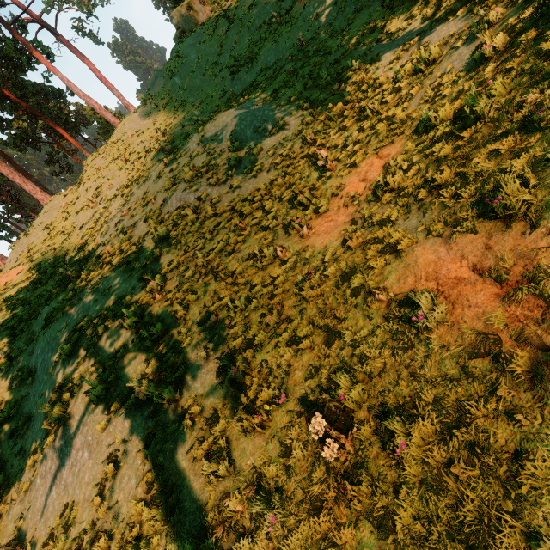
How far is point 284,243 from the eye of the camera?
7.33 meters

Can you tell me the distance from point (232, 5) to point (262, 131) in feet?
58.8

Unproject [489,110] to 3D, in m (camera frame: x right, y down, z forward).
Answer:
(3.71, -2.85, 4.76)

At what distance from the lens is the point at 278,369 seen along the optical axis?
479cm

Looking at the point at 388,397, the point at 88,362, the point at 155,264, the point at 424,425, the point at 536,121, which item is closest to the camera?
the point at 424,425

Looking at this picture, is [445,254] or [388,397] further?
[445,254]

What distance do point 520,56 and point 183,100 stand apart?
22.8m

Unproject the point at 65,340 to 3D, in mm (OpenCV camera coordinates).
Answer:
(-6961, 2187, 9148)

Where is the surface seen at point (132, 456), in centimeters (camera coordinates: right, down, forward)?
(-285, 365, 552)

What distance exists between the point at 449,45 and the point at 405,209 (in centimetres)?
632

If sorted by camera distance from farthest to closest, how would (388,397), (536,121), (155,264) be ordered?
1. (155,264)
2. (536,121)
3. (388,397)

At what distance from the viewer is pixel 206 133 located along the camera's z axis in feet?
45.7

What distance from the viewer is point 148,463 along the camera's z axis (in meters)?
5.24

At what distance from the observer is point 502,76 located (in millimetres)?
5086

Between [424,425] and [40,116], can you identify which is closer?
[424,425]

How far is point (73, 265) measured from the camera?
14523mm

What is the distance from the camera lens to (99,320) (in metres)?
8.66

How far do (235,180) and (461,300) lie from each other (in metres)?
9.50

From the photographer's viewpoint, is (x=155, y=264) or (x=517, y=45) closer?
(x=517, y=45)

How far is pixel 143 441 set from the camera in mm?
5582

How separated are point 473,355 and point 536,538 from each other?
1453mm

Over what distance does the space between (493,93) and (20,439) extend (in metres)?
14.6

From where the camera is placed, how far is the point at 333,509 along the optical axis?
3.20 meters
